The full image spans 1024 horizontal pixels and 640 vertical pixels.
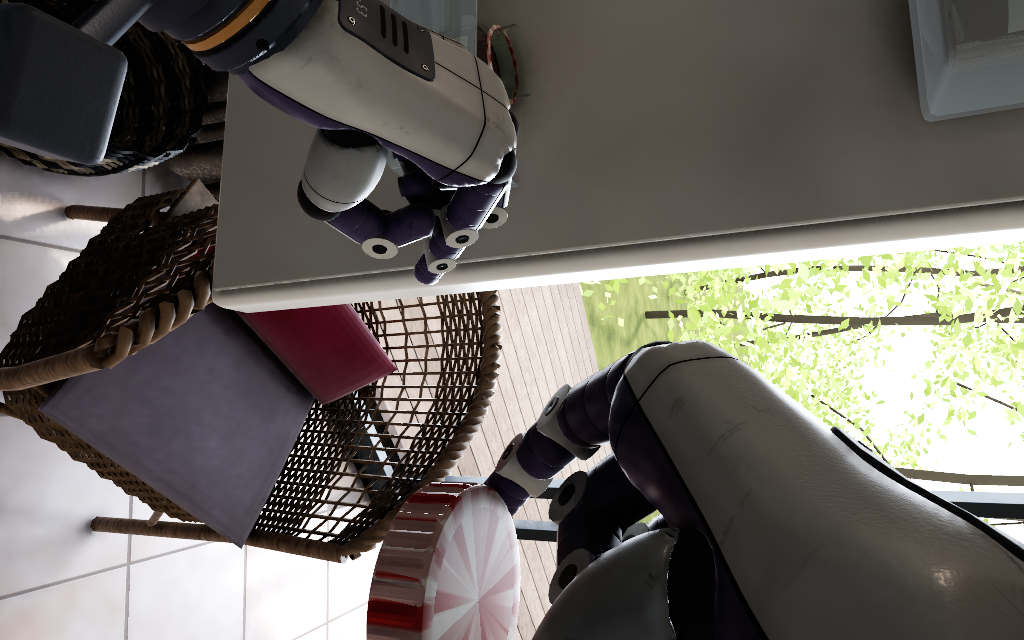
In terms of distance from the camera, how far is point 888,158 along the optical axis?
0.439 meters

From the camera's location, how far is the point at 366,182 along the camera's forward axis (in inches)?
10.08

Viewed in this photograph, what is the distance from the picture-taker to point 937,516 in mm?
79

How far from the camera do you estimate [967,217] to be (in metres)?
0.422

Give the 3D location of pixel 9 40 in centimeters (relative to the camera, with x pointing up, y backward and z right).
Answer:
(5.3, -12.3, -9.4)

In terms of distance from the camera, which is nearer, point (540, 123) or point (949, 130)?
point (949, 130)

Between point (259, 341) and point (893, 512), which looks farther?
point (259, 341)

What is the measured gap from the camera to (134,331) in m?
0.766

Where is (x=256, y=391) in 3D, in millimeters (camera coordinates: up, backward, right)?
(-127, -1161, -453)

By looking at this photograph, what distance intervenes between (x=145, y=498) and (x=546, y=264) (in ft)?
3.093

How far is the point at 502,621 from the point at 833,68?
0.443 m

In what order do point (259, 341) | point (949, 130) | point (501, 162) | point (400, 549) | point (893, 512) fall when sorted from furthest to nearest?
point (259, 341)
point (949, 130)
point (501, 162)
point (400, 549)
point (893, 512)

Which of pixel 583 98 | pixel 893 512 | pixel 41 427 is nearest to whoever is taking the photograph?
pixel 893 512

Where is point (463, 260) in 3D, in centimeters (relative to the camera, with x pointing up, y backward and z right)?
(5.1, -55.7, -4.1)

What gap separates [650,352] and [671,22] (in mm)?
460

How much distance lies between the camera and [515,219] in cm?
54.3

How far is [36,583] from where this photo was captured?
4.118 feet

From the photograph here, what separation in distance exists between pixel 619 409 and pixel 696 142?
16.12 inches

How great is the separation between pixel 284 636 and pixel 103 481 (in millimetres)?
742

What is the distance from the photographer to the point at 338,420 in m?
1.334

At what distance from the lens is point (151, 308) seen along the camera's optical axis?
76.9 cm

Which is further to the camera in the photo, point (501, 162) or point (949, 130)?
point (949, 130)

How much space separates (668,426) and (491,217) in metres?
0.219
